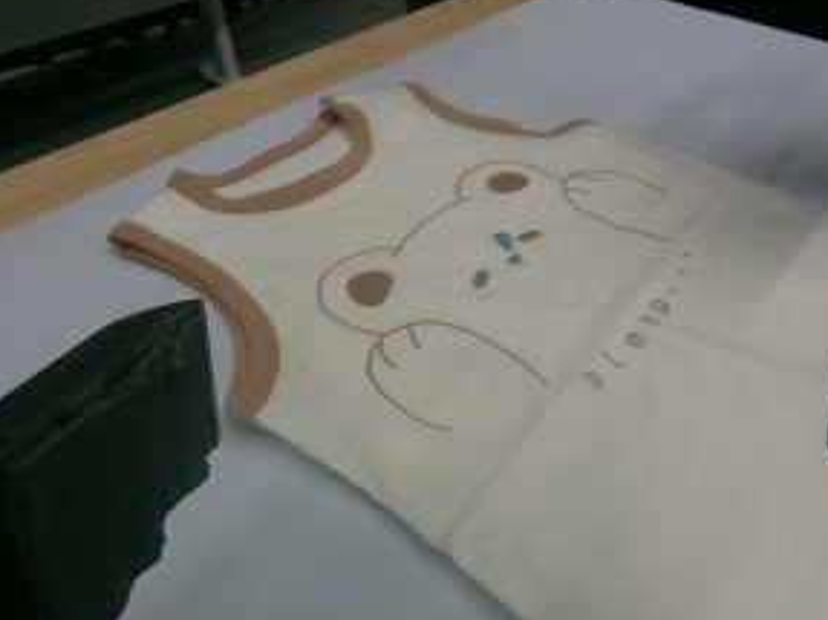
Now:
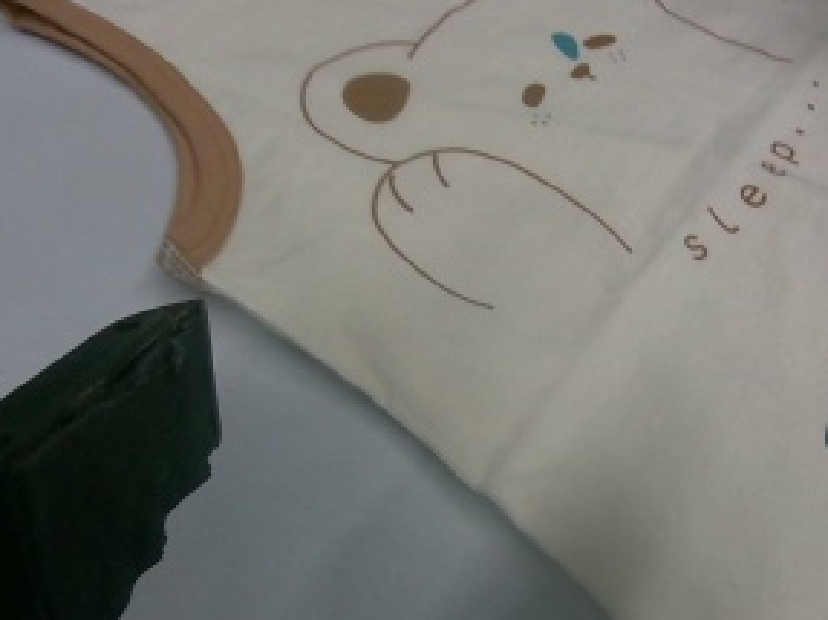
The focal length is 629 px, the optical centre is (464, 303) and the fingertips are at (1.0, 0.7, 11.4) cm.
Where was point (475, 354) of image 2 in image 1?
[437, 460]
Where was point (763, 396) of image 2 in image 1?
[638, 479]
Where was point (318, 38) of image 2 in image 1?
[329, 249]
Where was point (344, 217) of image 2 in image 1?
[349, 374]
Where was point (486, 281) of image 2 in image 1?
[445, 411]
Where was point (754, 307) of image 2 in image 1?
[633, 418]
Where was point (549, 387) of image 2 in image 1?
[488, 479]
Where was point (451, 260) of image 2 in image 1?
[422, 399]
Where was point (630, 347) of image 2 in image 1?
[544, 450]
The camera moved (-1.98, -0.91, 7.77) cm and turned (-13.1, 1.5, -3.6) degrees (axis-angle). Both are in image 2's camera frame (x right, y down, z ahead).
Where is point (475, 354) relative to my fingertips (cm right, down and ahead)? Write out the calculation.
In image 1: (437, 460)
Lens distortion: small
Corrected for the turn = (437, 460) rotated by (13.1, -1.5, 3.6) degrees = (416, 311)
Disparity in x = 416 − 475 = -59 px
Pixels from centre = 416 − 464 = -48 px
Depth = (focal length × move right − pixels from centre × move ahead) ÷ disparity = (629 × (-1.98) − (-48) × 7.77) ÷ (-59) = (-1245.42 − (-372.96)) ÷ (-59) = -872.46 ÷ (-59) = 14.8 cm
Right of the camera = (x − centre x) × depth ÷ focal length = (475 − 464) × 14.8 ÷ 629 = 0.3 cm
Down from the camera = (y − centre y) × depth ÷ focal length = (354 − 303) × 14.8 ÷ 629 = 1.2 cm
Offset = (right, down, depth) − fingertips = (0.3, 1.2, 14.8) − (1.0, 0.7, 11.4) = (-0.7, 0.5, 3.4) cm
Would the fingertips close on that exact spot? no
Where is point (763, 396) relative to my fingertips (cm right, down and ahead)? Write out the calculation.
In image 1: (638, 479)
Lens distortion: small
Corrected for the turn = (638, 479) rotated by (13.1, -1.5, 3.6) degrees = (608, 340)
Disparity in x = 608 − 763 = -155 px
Pixels from centre = 608 − 464 = 144 px
Depth = (focal length × move right − pixels from centre × move ahead) ÷ disparity = (629 × (-1.98) − 144 × 7.77) ÷ (-155) = (-1245.42 − 1118.88) ÷ (-155) = -2364.3 ÷ (-155) = 15.3 cm
Right of the camera = (x − centre x) × depth ÷ focal length = (763 − 464) × 15.3 ÷ 629 = 7.3 cm
Down from the camera = (y − centre y) × depth ÷ focal length = (396 − 303) × 15.3 ÷ 629 = 2.3 cm
Offset = (right, down, depth) − fingertips = (7.3, 2.3, 15.3) − (1.0, 0.7, 11.4) = (6.3, 1.6, 3.9) cm
Would the fingertips close on that exact spot? no
